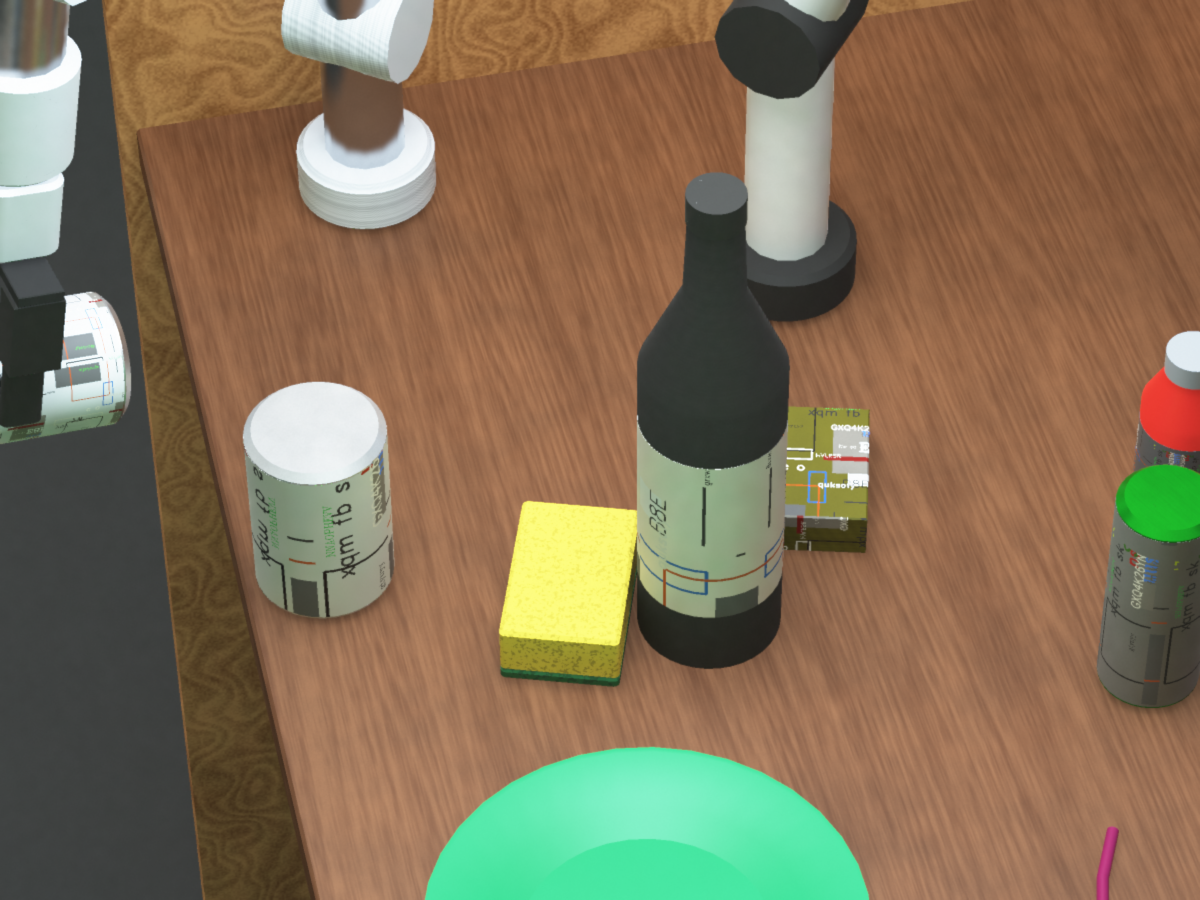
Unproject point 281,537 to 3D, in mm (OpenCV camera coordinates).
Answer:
(-165, 45, 2280)

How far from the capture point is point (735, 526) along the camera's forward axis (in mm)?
2222

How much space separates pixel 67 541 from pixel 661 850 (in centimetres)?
130.8

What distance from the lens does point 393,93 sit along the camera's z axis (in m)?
2.49

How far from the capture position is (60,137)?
2038 mm

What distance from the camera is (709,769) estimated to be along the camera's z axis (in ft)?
7.30

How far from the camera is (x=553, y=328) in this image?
2475mm

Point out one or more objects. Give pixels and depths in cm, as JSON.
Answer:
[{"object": "sponge", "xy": [569, 594], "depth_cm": 228.6}]

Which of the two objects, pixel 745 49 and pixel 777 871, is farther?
pixel 745 49

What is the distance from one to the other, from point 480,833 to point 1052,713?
0.31 metres

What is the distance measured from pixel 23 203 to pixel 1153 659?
0.62 metres

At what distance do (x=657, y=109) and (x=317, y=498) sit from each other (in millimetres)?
455

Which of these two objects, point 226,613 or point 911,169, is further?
point 226,613

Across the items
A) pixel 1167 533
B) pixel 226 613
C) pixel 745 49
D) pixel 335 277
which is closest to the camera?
pixel 1167 533

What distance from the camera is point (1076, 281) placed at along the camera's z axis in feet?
8.20

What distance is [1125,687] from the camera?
226.6 centimetres

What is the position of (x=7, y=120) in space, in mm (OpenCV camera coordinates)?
(-271, -151, 2017)

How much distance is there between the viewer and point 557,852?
7.232 ft
